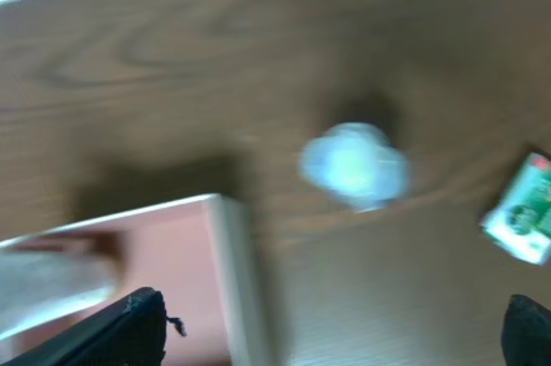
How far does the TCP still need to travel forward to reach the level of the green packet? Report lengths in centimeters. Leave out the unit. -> 26.4
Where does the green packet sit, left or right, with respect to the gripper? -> right
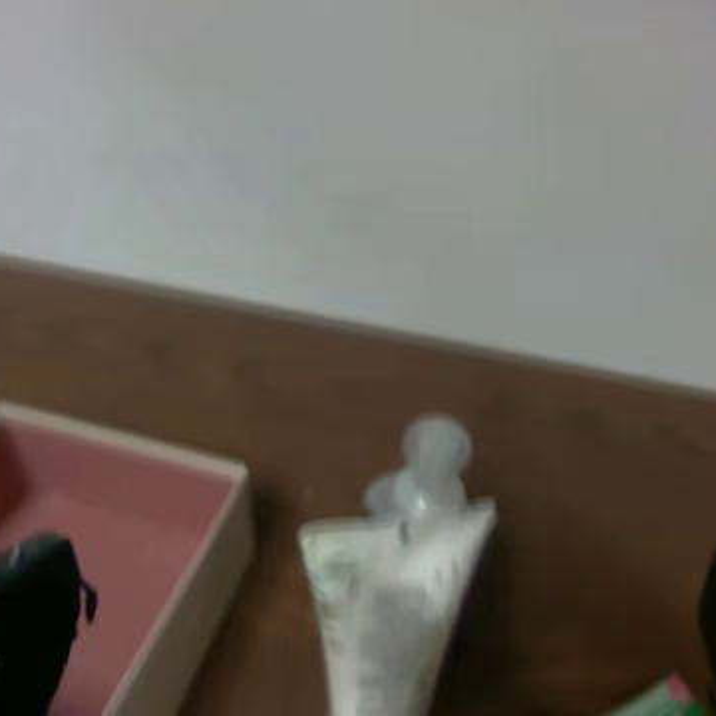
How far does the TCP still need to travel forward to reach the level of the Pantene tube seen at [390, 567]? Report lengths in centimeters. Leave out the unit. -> 12.5
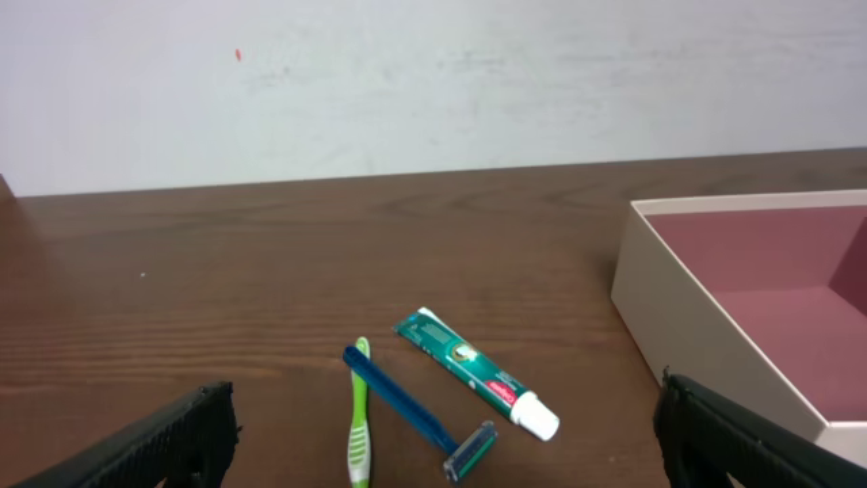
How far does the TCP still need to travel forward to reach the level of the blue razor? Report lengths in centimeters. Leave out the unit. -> 10.0
